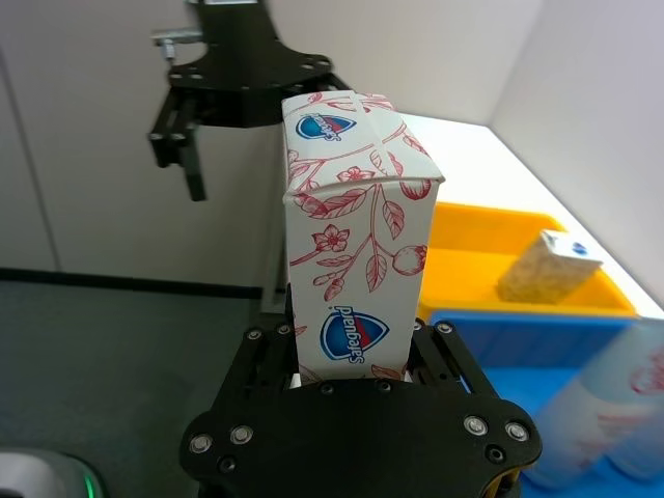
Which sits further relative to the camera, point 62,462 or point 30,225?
point 30,225

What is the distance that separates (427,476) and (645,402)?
0.719 feet

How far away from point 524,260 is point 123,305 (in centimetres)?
101.3

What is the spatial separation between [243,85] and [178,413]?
0.842 meters

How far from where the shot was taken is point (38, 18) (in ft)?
2.299

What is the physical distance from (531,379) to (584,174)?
427mm

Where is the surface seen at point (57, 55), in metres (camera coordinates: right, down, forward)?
(-0.506, -0.351, 0.739)

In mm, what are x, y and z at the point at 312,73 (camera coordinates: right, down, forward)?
(-12, -102, 238)

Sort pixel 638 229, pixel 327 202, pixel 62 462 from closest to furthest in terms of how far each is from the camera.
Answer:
1. pixel 327 202
2. pixel 638 229
3. pixel 62 462

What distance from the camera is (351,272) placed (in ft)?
0.360

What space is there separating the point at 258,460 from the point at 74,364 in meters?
1.046

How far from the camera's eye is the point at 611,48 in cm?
60.8

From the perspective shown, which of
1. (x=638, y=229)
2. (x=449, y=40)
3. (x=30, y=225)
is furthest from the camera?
(x=30, y=225)

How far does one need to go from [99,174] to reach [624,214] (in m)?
1.001

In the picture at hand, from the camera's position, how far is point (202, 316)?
42.66 inches

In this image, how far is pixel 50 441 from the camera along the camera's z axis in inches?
31.75

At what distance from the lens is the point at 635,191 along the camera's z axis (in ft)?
1.857

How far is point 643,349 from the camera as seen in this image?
8.77 inches

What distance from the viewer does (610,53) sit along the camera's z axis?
0.610 metres

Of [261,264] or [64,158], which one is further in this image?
[261,264]

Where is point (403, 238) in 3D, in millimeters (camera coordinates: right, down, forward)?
(18, -2, 105)

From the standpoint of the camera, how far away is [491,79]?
2.887 feet

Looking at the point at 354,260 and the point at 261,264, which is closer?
the point at 354,260
